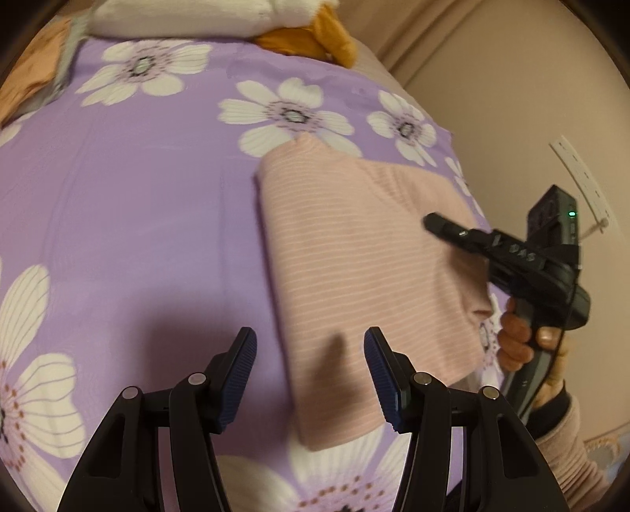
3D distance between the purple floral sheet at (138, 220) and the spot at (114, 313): 77 millimeters
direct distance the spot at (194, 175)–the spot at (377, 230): 173 millimeters
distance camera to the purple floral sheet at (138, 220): 153 millimeters
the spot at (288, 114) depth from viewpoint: 318 millimeters
